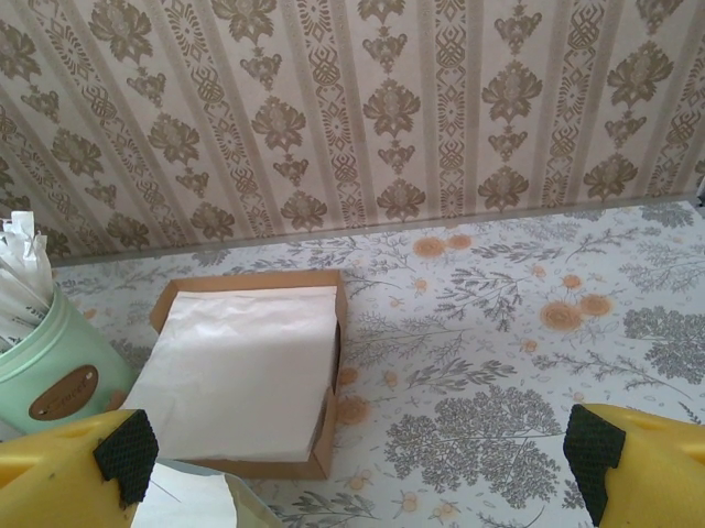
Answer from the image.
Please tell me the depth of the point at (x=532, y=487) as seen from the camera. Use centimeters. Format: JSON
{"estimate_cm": 34.5}
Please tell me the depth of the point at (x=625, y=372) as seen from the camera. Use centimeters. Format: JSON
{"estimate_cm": 40.3}
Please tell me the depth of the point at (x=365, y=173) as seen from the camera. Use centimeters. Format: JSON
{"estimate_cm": 58.5}
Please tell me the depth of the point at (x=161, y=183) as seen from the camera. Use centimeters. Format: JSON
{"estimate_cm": 60.3}
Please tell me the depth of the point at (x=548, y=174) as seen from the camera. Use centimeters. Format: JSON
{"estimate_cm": 58.0}
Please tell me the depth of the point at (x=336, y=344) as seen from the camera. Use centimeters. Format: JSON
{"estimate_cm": 43.9}
